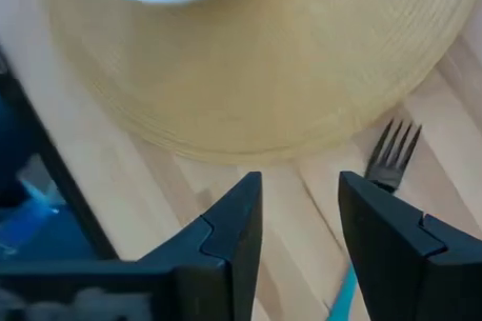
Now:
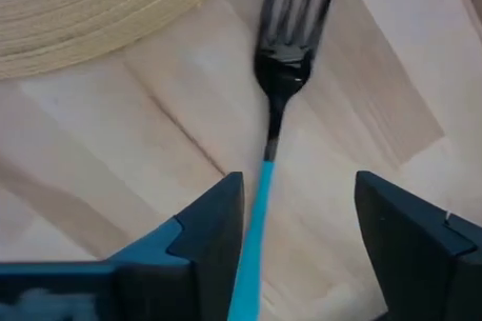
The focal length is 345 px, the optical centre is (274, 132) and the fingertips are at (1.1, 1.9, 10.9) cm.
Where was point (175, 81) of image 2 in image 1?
[318, 180]
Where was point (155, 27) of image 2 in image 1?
[314, 151]
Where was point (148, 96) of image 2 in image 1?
[303, 186]
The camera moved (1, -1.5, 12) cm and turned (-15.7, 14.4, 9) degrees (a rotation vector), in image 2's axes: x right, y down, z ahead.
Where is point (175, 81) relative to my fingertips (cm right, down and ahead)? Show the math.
In image 1: (318, 180)
Lens distortion: small
Corrected for the turn = (318, 180) rotated by (15.7, -14.4, -9) degrees = (230, 84)
Disparity in x = 230 - 175 = 55 px
Pixels from centre = 230 - 274 = -44 px
Depth = (focal length · move right - pixels from centre · move ahead) / disparity = (345 · 1 - (-44) · 12) / 55 = (345 - (-528)) / 55 = 873 / 55 = 15.9 cm
Right of the camera = (x - centre x) · depth / focal length = (175 - 274) · 15.9 / 345 = -4.6 cm
Down from the camera = (y - centre y) · depth / focal length = (81 - 132) · 15.9 / 345 = -2.4 cm
Offset = (right, down, depth) - fingertips = (-4.6, -2.4, 15.9) - (1.1, 1.9, 10.9) = (-5.7, -4.3, 5.0) cm
Between the fingers? no
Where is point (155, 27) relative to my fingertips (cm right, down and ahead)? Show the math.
In image 1: (314, 151)
Lens distortion: small
Corrected for the turn = (314, 151) rotated by (15.7, -14.4, -9) degrees = (221, 55)
Disparity in x = 221 - 155 = 66 px
Pixels from centre = 221 - 274 = -53 px
Depth = (focal length · move right - pixels from centre · move ahead) / disparity = (345 · 1 - (-53) · 12) / 66 = (345 - (-636)) / 66 = 981 / 66 = 14.9 cm
Right of the camera = (x - centre x) · depth / focal length = (155 - 274) · 14.9 / 345 = -5.1 cm
Down from the camera = (y - centre y) · depth / focal length = (27 - 132) · 14.9 / 345 = -4.5 cm
Offset = (right, down, depth) - fingertips = (-5.1, -4.5, 14.9) - (1.1, 1.9, 10.9) = (-6.2, -6.4, 4.0) cm
Between the fingers? no
